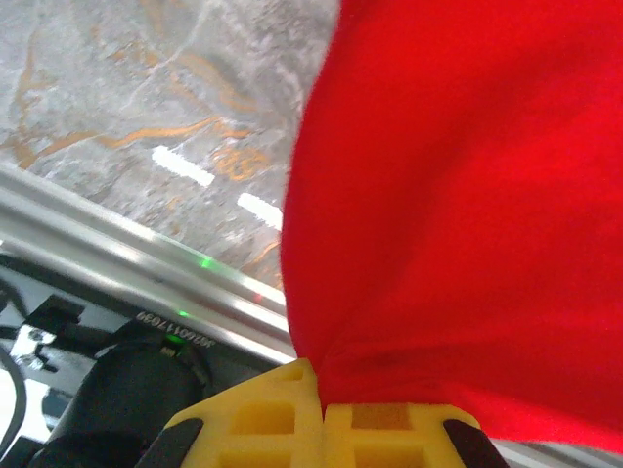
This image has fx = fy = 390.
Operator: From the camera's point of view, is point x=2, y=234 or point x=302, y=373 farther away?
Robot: point x=2, y=234
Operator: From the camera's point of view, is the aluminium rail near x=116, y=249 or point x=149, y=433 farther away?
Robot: the aluminium rail near x=116, y=249
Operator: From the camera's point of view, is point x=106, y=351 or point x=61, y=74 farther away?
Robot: point x=106, y=351
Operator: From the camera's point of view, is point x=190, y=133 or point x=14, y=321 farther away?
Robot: point x=14, y=321
